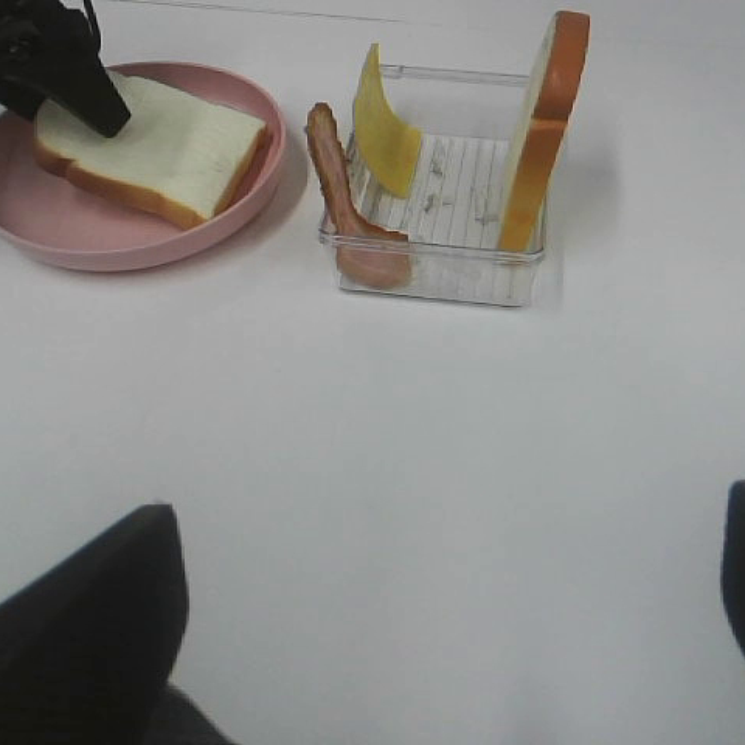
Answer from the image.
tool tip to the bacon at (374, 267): 13.9 in
